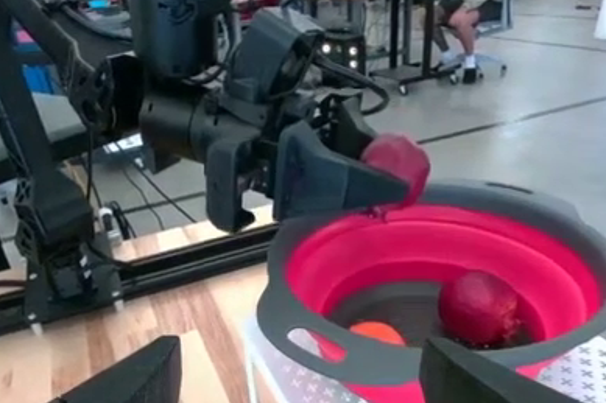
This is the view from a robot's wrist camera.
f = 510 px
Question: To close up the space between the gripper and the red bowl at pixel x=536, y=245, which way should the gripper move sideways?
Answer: right

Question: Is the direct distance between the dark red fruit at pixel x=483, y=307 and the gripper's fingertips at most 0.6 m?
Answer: yep

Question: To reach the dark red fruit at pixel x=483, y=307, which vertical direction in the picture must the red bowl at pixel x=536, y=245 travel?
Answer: down

